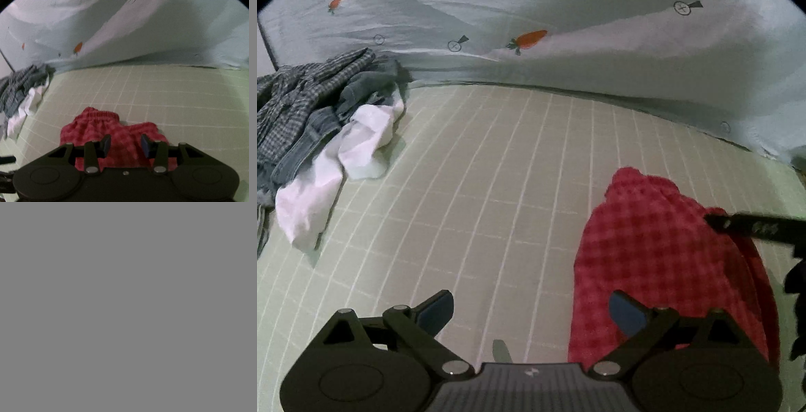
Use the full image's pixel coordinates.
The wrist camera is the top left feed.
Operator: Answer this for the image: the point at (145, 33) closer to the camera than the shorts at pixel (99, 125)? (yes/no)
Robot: no
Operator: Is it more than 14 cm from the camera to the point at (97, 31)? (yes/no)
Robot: yes
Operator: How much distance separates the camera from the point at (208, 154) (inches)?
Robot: 5.8 in
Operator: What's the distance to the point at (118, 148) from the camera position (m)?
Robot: 0.142 m
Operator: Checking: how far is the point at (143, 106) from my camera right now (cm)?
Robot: 25.2 cm
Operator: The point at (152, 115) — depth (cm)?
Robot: 23.0 cm
